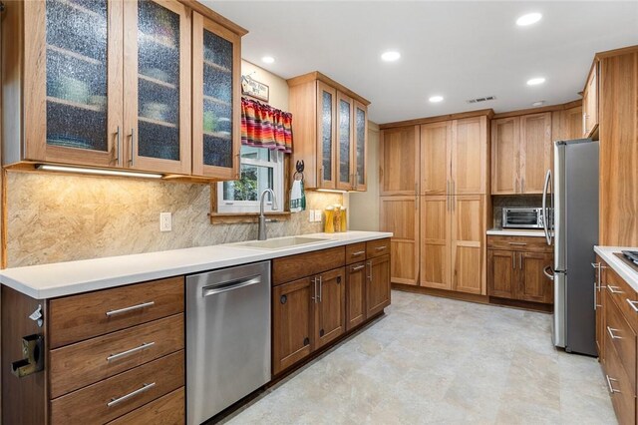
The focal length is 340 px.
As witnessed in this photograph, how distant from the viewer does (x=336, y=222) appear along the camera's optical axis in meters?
3.79

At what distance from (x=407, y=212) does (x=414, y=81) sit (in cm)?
203

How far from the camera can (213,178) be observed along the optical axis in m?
2.21

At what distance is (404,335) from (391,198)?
2311 millimetres

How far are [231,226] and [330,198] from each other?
148cm

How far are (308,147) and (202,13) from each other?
1424mm

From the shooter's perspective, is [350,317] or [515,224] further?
[515,224]

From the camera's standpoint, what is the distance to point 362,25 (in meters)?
2.32

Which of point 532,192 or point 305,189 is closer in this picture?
point 305,189

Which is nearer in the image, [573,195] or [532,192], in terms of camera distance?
[573,195]

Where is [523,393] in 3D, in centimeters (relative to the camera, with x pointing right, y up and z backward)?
(132, -117, -219)

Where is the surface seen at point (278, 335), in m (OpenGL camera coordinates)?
(-0.26, -0.81, -2.22)

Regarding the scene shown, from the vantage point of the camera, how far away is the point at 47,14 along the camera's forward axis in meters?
1.43

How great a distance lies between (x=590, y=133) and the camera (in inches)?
119

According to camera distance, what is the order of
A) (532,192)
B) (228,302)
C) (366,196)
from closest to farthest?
(228,302), (532,192), (366,196)

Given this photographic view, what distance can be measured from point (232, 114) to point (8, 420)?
196 centimetres

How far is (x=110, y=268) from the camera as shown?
159 cm

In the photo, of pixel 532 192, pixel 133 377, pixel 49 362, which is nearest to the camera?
pixel 49 362

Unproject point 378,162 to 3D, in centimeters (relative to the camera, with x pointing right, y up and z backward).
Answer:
(90, 77, -518)

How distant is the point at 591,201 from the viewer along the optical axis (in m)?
2.68

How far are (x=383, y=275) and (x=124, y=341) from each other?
104 inches

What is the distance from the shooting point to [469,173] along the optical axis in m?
4.42

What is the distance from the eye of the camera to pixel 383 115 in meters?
4.61
